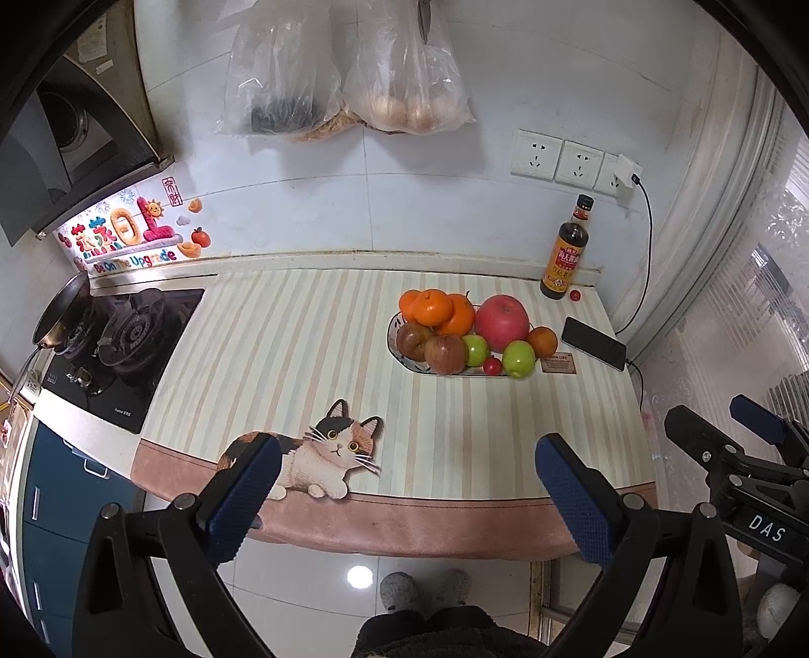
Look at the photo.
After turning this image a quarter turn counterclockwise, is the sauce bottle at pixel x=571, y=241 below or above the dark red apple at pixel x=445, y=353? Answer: above
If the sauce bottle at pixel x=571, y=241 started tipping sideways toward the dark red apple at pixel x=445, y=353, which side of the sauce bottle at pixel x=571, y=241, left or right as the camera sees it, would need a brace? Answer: left
